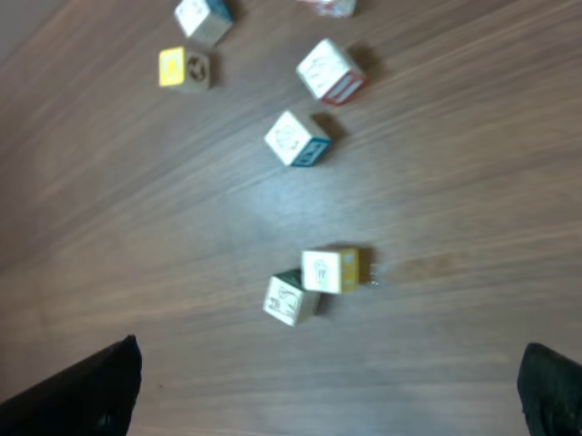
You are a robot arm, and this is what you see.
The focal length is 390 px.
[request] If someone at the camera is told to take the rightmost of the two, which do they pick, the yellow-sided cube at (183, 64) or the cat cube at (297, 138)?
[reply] the cat cube
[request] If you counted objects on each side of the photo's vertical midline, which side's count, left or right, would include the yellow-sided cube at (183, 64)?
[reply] left
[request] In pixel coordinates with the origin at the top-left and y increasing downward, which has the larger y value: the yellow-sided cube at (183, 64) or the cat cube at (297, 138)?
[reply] the cat cube
